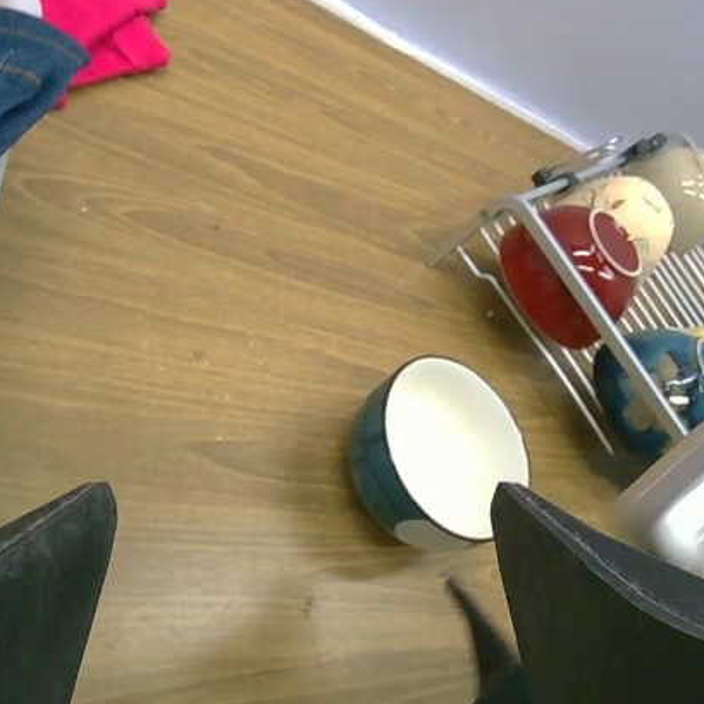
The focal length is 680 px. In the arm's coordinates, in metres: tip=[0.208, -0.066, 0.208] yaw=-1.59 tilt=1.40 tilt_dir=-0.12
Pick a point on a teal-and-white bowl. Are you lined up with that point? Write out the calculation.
Teal-and-white bowl: at (438, 441)
Where the gripper would land if lowered vertically: (78, 638)
Offset right in the picture ≈ 0.196 m
Offset up in the picture ≈ 0.137 m
Picture right, in the arm's axes = (cos(yaw), sin(yaw)) = (cos(-1.59), sin(-1.59)) = (-0.019, -1.000)
Picture up, in the arm's axes = (-sin(yaw), cos(yaw)) = (1.000, -0.019)
Move = offset right × picture right + offset up × picture up = 0.196 × (-0.019, -1.000) + 0.137 × (1.000, -0.019) = (0.133, -0.199) m
Goal = tip + move = (0.208, -0.066) + (0.133, -0.199) = (0.341, -0.265) m
Distance to move = √(0.133² + (-0.199)²) = 0.239 m
Lined up (within 0.02 m)? 0.239 ≥ 0.02, so no
